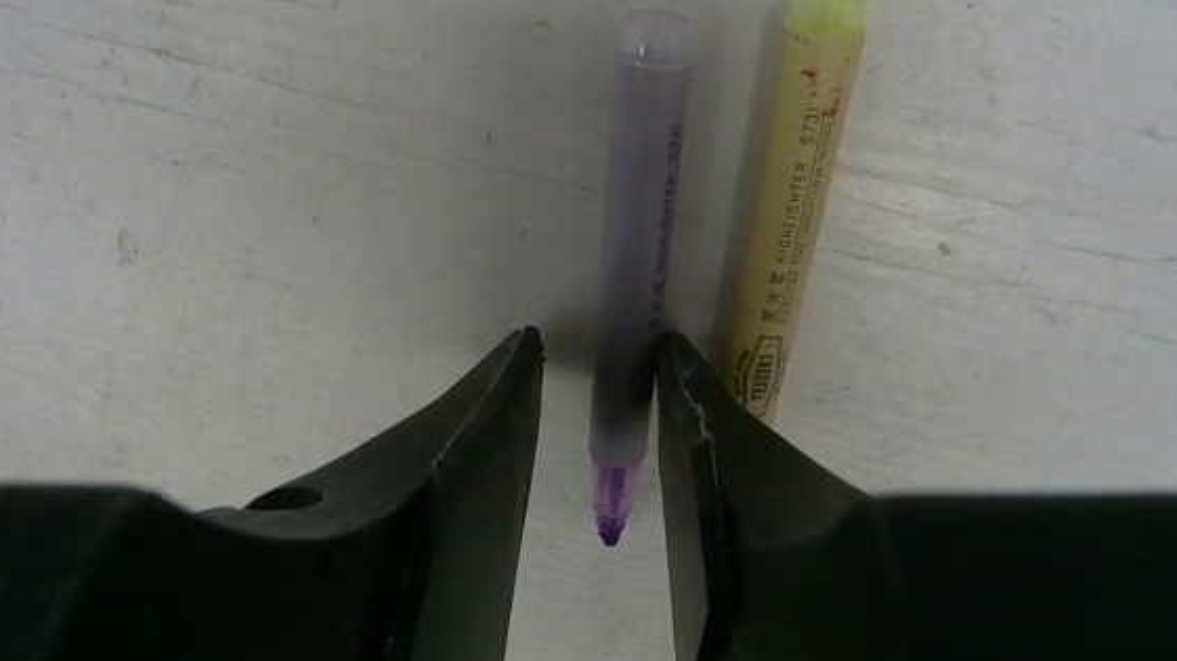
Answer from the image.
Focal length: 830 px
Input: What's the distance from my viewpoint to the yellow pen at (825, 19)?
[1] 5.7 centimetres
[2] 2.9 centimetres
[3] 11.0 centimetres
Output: 3
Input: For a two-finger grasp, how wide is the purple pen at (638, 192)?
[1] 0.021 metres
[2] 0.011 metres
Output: 2
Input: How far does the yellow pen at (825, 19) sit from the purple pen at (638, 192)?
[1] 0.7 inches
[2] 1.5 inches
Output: 2
